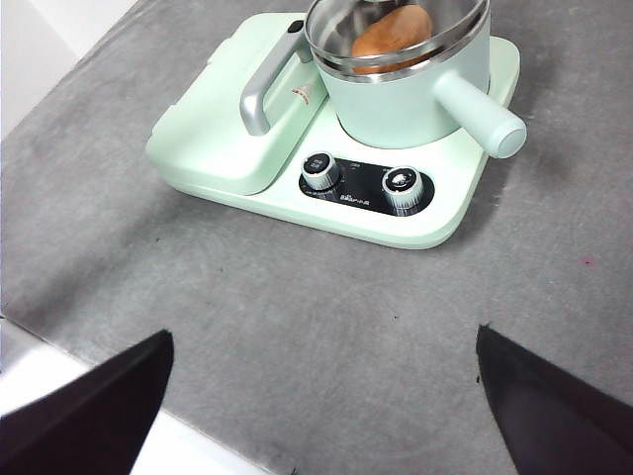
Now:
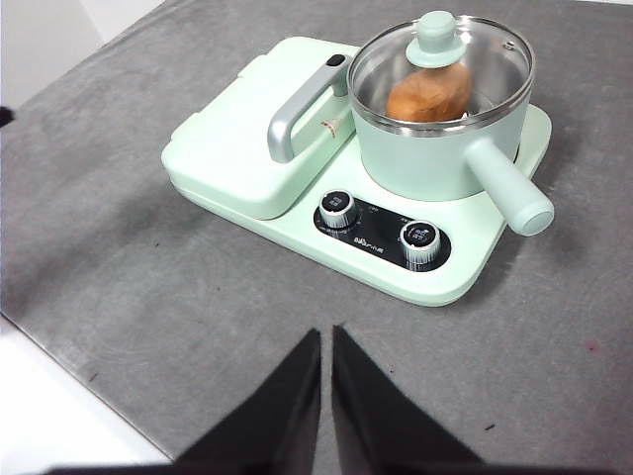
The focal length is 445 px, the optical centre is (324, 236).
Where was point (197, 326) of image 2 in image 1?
[206, 307]
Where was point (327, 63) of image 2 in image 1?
[288, 31]
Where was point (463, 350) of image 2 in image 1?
[462, 285]
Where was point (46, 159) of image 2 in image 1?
[41, 179]
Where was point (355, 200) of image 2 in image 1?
[336, 160]
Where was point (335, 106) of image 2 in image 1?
[303, 72]
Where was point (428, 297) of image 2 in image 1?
[420, 239]
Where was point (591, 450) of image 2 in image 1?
[599, 357]
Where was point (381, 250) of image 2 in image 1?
[367, 203]
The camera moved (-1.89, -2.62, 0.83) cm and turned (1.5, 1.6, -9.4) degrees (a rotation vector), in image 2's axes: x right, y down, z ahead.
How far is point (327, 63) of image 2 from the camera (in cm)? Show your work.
In image 1: (288, 31)
Lens distortion: small
Corrected for the turn = (288, 31) rotated by (-1.5, -1.6, 9.4) degrees = (309, 41)
Parallax in y = 41 − 63 = -22 px
Pixels from centre = 41 − 236 = -195 px
Depth = (focal length × move down − pixels from centre × move ahead) / parallax = (445 × (-2.62) − (-195) × 0.83) / (-22) = (-1165.9 − (-161.85)) / (-22) = -1004.05 / (-22) = 45.6 cm
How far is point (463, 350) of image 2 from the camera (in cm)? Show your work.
In image 1: (462, 285)
Lens distortion: small
Corrected for the turn = (462, 285) rotated by (-1.5, -1.6, 9.4) degrees = (438, 317)
Parallax in y = 317 − 350 = -33 px
Pixels from centre = 317 − 236 = 81 px
Depth = (focal length × move down − pixels from centre × move ahead) / parallax = (445 × (-2.62) − 81 × 0.83) / (-33) = (-1165.9 − 67.23) / (-33) = -1233.13 / (-33) = 37.4 cm
